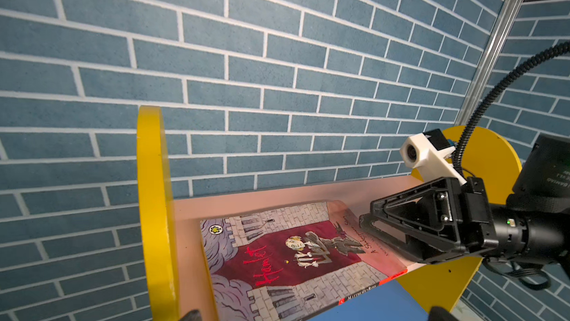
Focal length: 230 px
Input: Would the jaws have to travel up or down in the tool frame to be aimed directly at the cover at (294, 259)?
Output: Down
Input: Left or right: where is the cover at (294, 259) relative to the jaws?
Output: Left
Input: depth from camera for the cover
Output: 23.0 cm
